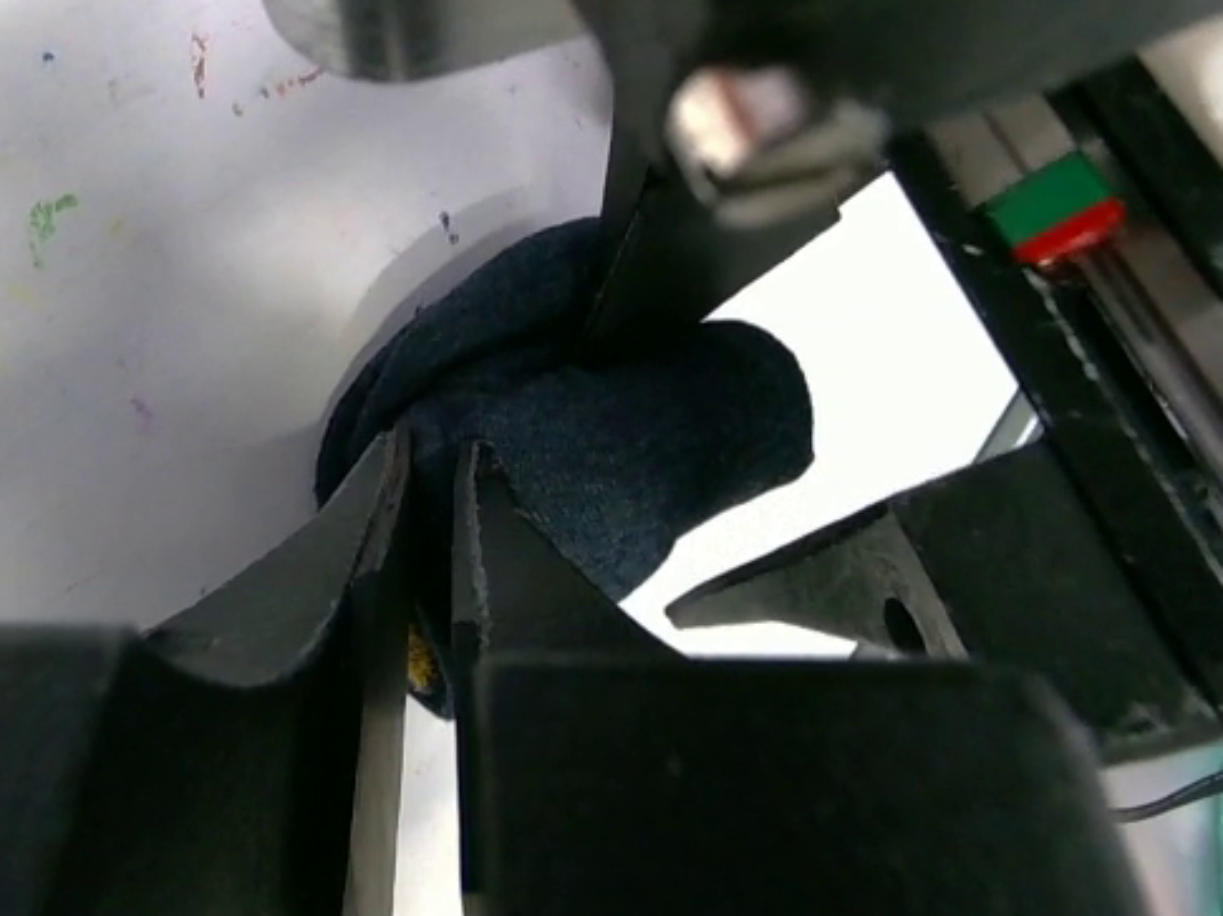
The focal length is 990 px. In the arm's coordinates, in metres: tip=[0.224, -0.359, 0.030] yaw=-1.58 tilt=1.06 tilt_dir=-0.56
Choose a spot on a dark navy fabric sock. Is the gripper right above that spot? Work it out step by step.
Dark navy fabric sock: at (624, 450)
Where the gripper would land: (357, 430)
Offset right in the image ~ 0.025 m
Offset up in the image ~ -0.002 m
Image right, in the arm's axes = (cos(yaw), sin(yaw)) = (cos(-1.58), sin(-1.58)) = (-0.009, -1.000)
Image up, in the arm's axes = (-sin(yaw), cos(yaw)) = (1.000, -0.009)
Move = offset right * image right + offset up * image up = 0.025 * (-0.009, -1.000) + (-0.002) * (1.000, -0.009) = (-0.002, -0.025) m
New position = tip + move = (0.224, -0.359) + (-0.002, -0.025) = (0.222, -0.384) m
Length of the move = sqrt((-0.002)**2 + (-0.025)**2) = 0.025 m
Lined up (within 0.02 m)? 0.025 >= 0.02, so no
